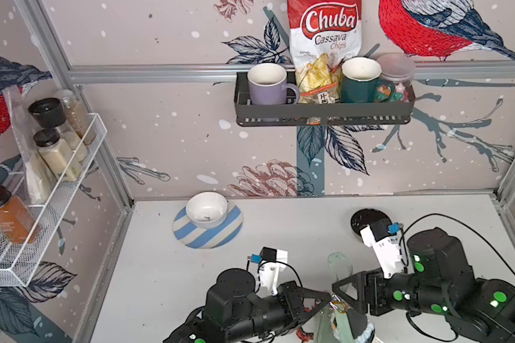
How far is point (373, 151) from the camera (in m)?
1.20
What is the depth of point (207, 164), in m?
1.19
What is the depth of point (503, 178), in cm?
123.0
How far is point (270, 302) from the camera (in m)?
0.64
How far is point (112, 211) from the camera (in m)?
1.23
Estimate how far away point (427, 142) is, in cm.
117.2
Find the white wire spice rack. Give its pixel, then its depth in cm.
(58, 164), 78.6 cm
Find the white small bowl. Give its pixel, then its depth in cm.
(207, 209), 116.2 cm
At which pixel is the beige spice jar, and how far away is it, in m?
(58, 155), 0.774 m
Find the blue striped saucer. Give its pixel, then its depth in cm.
(192, 236), 113.5 cm
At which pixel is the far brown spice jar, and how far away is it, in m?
(81, 122), 0.874 m
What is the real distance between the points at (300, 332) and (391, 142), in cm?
63.6
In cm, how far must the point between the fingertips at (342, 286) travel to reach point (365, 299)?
9.3
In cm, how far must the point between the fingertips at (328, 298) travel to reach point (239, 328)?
17.8
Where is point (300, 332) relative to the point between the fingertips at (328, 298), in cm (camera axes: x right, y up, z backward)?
-4.9, -10.0, -15.0
